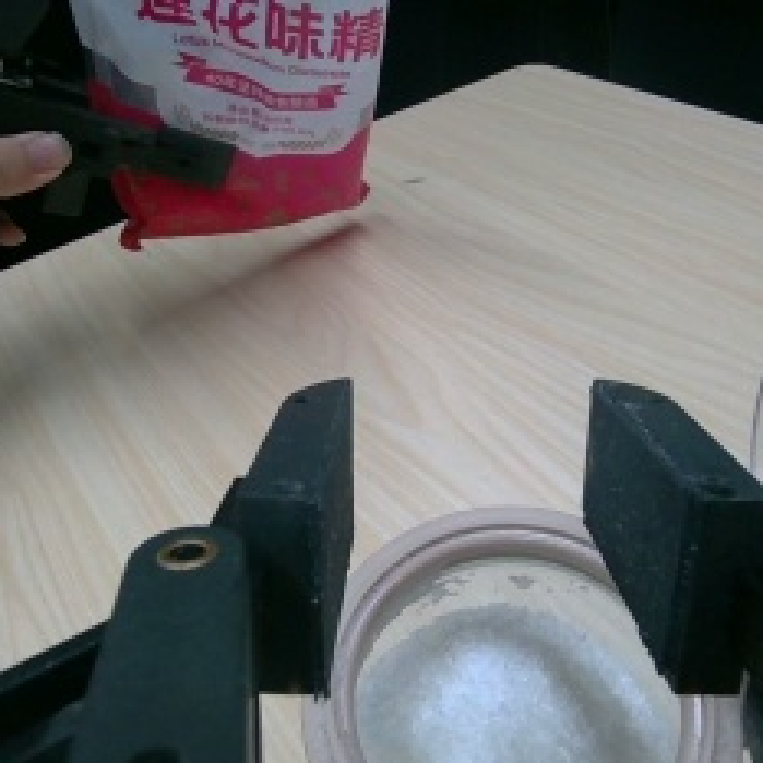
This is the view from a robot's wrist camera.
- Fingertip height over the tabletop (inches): 5.5
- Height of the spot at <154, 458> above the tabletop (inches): 0.0
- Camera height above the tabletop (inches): 8.7
